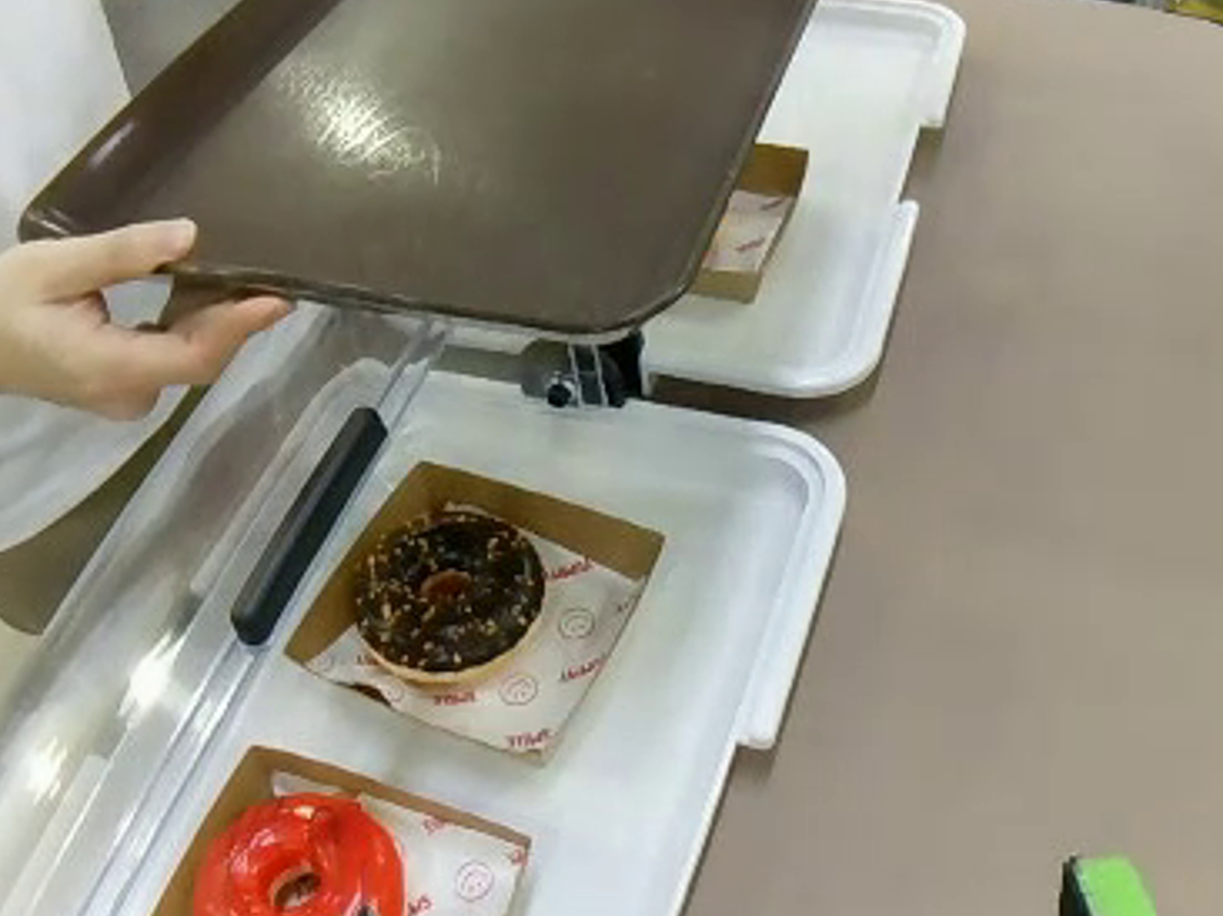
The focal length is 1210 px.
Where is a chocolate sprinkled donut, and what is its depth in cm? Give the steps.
Position in the image: (456, 586)
Edge pixels: (355, 596), (542, 596)
Apparent span = 542 - 355 = 187 px
True span ≈ 8.9 cm
Distance from the camera = focal length · true span / apparent span = 1210 · 8.9 / 187 = 57.6 cm
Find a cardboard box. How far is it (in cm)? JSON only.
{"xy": [790, 162], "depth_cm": 75.3}
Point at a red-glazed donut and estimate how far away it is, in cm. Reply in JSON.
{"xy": [299, 864], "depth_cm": 48.5}
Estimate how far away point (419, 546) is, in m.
0.583
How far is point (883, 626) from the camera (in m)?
0.569
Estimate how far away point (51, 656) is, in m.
0.398
